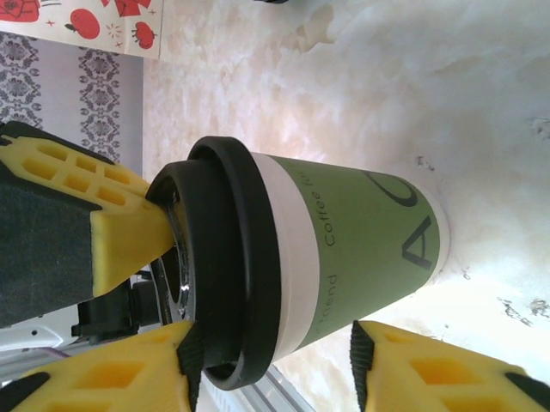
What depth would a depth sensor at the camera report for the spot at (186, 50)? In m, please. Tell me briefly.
0.447 m.
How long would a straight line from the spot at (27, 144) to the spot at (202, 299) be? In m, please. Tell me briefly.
Around 0.091 m.
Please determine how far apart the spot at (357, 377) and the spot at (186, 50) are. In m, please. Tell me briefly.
Around 0.464 m.
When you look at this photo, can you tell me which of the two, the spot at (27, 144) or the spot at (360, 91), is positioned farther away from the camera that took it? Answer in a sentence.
It's the spot at (360, 91).
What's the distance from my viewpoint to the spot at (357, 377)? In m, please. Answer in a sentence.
The camera is 0.088 m from the spot at (357, 377).
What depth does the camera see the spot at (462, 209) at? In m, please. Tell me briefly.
0.157 m or so.
